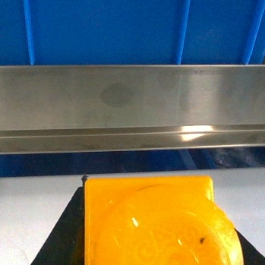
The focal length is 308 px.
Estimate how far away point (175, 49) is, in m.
0.284
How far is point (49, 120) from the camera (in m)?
0.305
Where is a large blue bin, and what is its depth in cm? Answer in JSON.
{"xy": [101, 1], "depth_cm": 25.7}
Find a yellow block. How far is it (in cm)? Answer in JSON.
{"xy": [161, 245], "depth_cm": 6.1}
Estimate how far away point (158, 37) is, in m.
0.277
